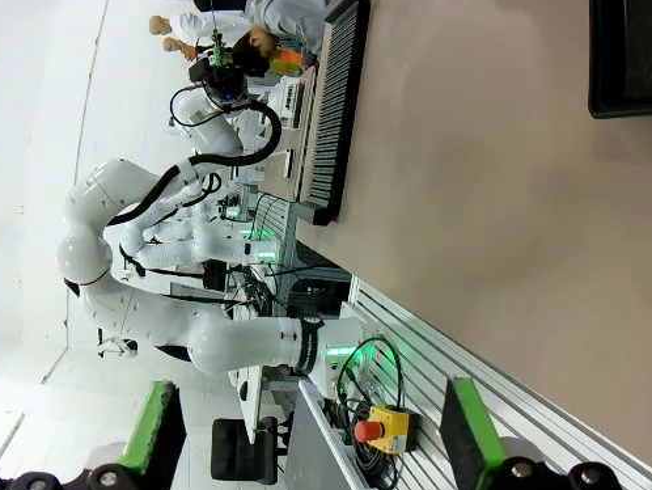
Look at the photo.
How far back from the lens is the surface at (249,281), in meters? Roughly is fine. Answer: Somewhere near 2.37 meters.
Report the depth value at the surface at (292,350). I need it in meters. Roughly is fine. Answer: 1.01 meters, roughly.
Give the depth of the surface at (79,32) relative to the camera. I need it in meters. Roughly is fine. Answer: That's 4.06 meters.
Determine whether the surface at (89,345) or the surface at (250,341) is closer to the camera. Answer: The surface at (250,341) is closer.
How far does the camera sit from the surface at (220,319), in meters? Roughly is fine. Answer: Close to 0.97 meters.
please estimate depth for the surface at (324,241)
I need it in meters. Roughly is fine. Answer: I'd estimate 0.95 meters.
